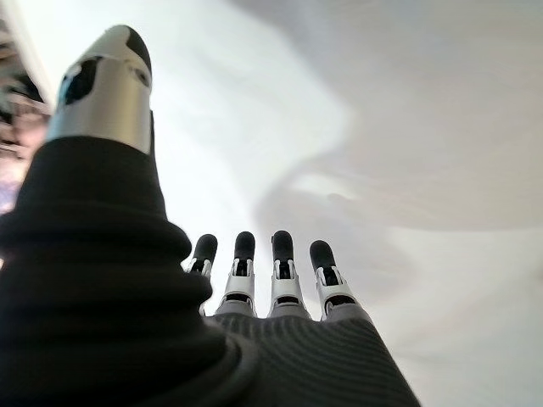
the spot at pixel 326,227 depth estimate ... 34 cm
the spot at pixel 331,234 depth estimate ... 34 cm
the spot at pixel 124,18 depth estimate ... 33 cm
